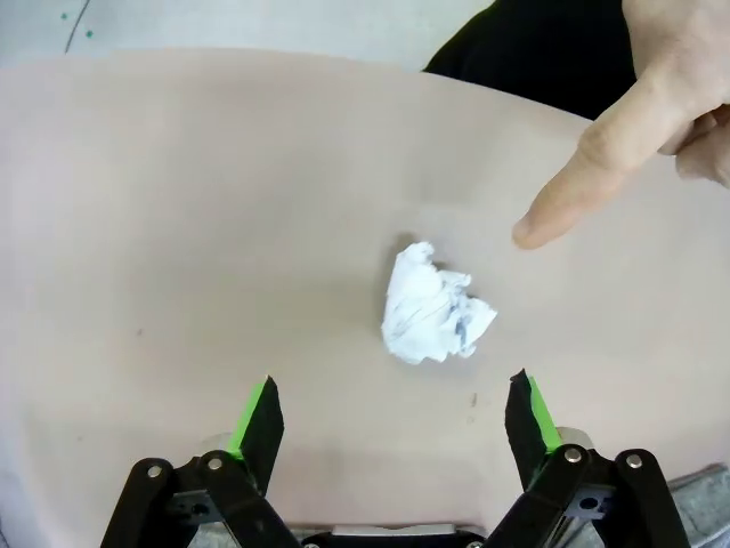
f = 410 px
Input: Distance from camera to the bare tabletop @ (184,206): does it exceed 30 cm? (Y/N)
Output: N.
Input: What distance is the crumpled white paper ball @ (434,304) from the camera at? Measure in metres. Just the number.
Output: 0.186
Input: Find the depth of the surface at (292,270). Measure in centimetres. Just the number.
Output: 19.9
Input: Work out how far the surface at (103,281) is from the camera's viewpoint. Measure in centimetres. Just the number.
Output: 18.5
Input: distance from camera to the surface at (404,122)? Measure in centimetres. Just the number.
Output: 18.9
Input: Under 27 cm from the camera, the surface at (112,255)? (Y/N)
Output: Y.
